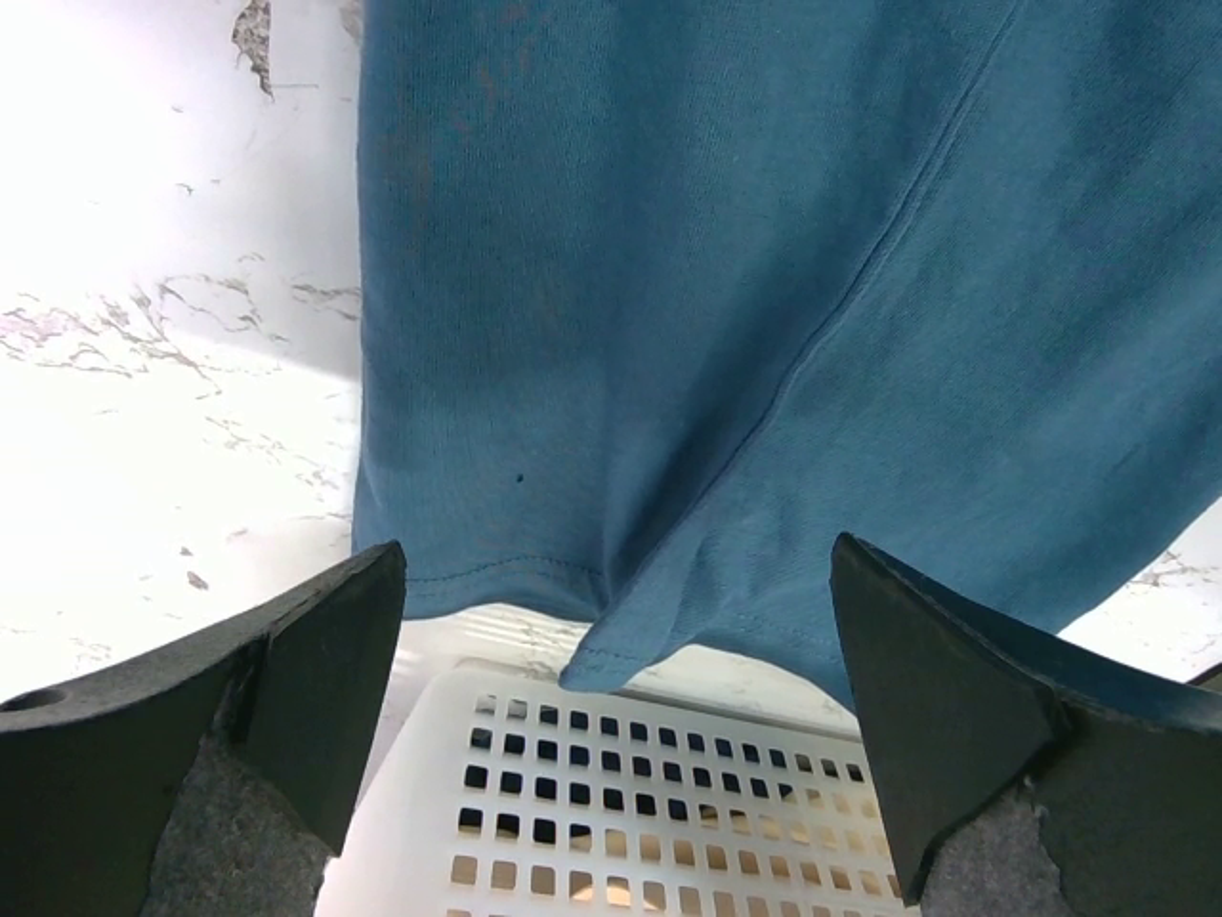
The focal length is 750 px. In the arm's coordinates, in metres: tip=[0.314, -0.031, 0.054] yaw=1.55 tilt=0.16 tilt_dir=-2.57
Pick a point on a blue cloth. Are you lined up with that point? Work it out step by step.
Blue cloth: pixel (739, 281)
Where the gripper would land: (627, 441)
Error right in the image ~ 0.022 m
Error up in the image ~ 0.039 m
Image right, in the arm's axes = (cos(yaw), sin(yaw)) = (cos(1.55), sin(1.55)) = (0.021, 1.000)
Image up, in the arm's axes = (-sin(yaw), cos(yaw)) = (-1.000, 0.021)
Move = error right * image right + error up * image up = 0.022 * (0.021, 1.000) + 0.039 * (-1.000, 0.021) = (-0.039, 0.023) m
Target = tip + move = (0.314, -0.031) + (-0.039, 0.023) = (0.275, -0.008) m
Distance to move = sqrt((-0.039)**2 + 0.023**2) = 0.045 m
Lined up (within 0.02 m)? 0.045 >= 0.02, so no
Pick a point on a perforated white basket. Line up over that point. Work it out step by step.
Perforated white basket: pixel (524, 797)
Where the gripper would land: (627, 441)
Error right in the image ~ -0.027 m
Error up in the image ~ -0.104 m
Image right, in the arm's axes = (cos(yaw), sin(yaw)) = (cos(1.55), sin(1.55)) = (0.021, 1.000)
Image up, in the arm's axes = (-sin(yaw), cos(yaw)) = (-1.000, 0.021)
Move = error right * image right + error up * image up = -0.027 * (0.021, 1.000) + (-0.104) * (-1.000, 0.021) = (0.103, -0.029) m
Target = tip + move = (0.314, -0.031) + (0.103, -0.029) = (0.417, -0.060) m
Distance to move = sqrt(0.103**2 + (-0.029)**2) = 0.107 m
Lined up before the move (within 0.02 m)? 0.107 >= 0.02, so no
